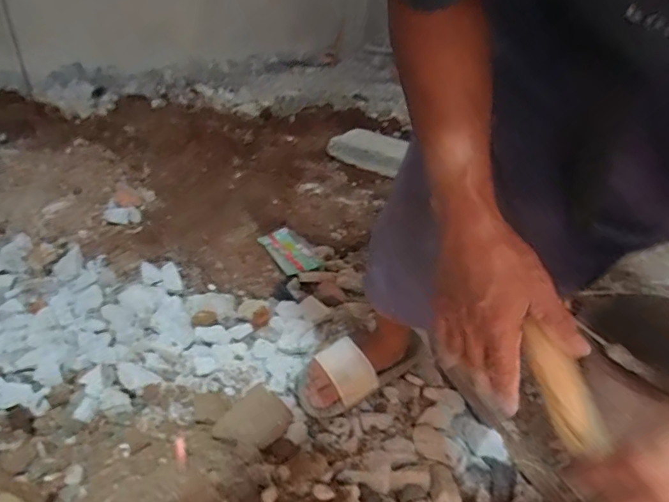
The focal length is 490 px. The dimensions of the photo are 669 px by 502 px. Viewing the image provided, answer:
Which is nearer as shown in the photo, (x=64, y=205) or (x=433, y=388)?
(x=433, y=388)

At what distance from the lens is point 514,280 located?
363 mm

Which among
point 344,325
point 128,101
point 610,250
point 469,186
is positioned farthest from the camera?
point 128,101

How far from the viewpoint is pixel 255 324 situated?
1025 millimetres

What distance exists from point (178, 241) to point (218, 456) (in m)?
0.706

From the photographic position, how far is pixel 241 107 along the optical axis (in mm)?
2351

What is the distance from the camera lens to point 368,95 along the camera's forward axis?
2627 millimetres

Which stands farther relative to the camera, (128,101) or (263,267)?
(128,101)

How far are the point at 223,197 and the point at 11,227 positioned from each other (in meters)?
0.582

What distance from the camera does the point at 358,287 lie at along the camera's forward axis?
115.1 cm

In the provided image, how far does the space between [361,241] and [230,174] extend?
53.8 cm

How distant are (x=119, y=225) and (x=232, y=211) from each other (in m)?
0.319

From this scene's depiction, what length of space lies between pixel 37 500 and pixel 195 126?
5.427 ft

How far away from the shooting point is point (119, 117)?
2.041m

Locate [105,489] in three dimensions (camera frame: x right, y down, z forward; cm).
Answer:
(-30.3, 31.5, 62.1)

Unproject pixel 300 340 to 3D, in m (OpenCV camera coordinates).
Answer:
(-0.071, 0.180, 0.987)

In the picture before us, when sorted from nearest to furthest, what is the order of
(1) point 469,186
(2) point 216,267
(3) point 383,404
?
(1) point 469,186
(3) point 383,404
(2) point 216,267

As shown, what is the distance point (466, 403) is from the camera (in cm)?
90.5

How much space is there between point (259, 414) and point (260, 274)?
46.7 cm

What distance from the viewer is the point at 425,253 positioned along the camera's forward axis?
1.831 feet

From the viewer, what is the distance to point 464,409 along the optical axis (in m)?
0.898

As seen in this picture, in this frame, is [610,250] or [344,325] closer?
[610,250]

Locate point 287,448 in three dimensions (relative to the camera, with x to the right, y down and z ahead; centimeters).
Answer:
(-7.5, 31.2, 77.0)
